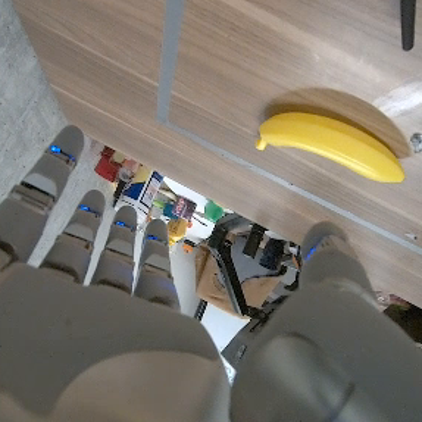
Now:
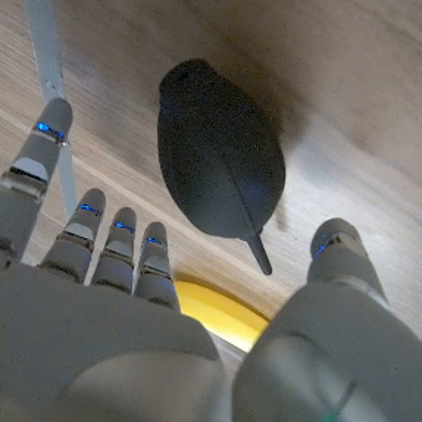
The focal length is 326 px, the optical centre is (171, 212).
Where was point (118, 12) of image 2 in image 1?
out of view
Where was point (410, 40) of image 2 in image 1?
out of view
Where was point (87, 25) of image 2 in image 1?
out of view
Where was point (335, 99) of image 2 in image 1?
out of view
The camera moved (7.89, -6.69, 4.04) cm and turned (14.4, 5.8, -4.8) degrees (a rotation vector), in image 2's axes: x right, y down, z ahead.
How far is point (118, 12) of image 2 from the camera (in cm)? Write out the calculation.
Same point in image 1: out of view, so can't triangulate
Depth by eye ≈ 14.8 cm
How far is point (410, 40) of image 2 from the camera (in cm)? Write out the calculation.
Same point in image 1: out of view, so can't triangulate
Depth by eye ≈ 10.4 cm
